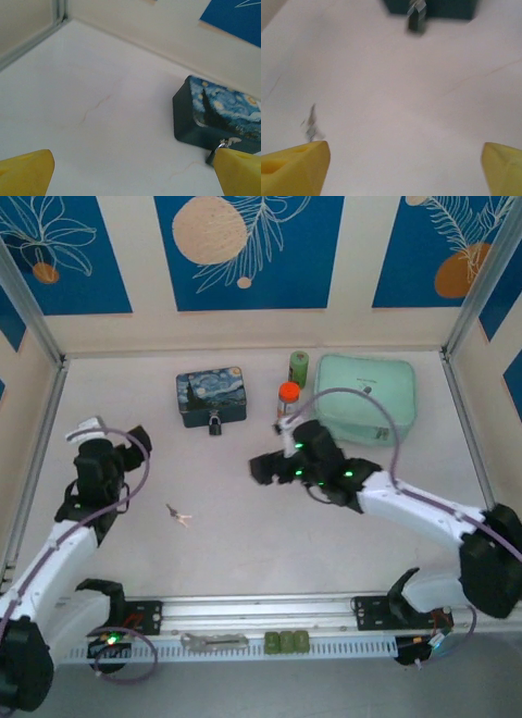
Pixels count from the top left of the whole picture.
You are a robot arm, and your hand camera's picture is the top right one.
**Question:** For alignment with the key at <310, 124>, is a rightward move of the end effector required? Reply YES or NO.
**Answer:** NO

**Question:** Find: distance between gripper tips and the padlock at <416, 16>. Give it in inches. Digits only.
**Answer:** 9.8

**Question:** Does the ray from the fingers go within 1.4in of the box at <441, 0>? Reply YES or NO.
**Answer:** NO

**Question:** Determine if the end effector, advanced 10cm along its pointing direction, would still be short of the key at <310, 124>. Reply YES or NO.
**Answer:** YES

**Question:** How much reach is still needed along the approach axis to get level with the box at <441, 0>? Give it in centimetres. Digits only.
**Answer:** 22.7

